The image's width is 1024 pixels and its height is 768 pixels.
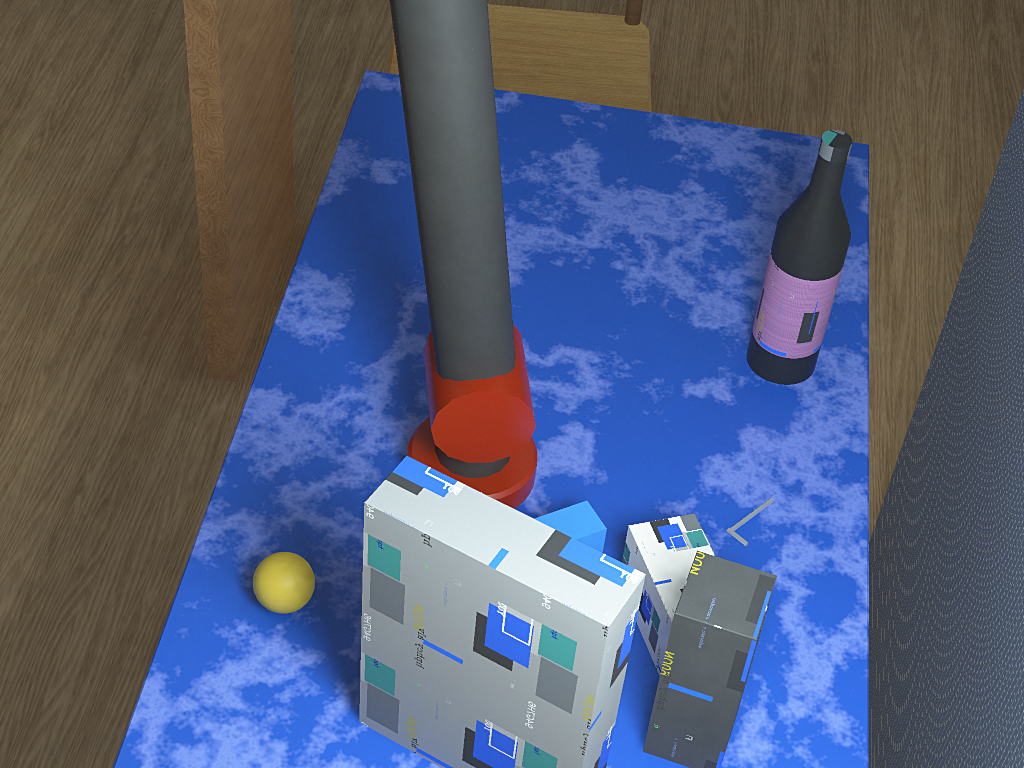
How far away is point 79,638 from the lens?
2.600 metres

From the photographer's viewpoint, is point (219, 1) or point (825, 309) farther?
point (219, 1)

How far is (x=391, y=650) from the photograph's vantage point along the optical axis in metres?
1.444

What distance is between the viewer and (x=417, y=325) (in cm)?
191.0

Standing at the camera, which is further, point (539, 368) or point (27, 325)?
point (27, 325)

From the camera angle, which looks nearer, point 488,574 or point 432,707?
point 488,574

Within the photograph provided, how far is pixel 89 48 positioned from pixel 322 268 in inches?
75.05

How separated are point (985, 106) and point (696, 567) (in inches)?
101.50

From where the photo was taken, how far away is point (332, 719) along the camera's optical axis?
1544 millimetres

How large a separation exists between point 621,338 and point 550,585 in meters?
0.666

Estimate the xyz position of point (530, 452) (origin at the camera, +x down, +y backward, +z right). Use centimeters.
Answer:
(6.8, -174.1, 1.8)

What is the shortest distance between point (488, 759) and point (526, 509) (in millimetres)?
330

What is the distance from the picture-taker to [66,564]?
8.844 feet

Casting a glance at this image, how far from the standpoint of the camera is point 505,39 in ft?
9.779

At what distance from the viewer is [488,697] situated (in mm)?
1410

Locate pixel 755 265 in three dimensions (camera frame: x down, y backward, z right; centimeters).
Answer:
(-13.7, -202.4, 28.2)

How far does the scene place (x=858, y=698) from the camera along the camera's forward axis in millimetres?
1602
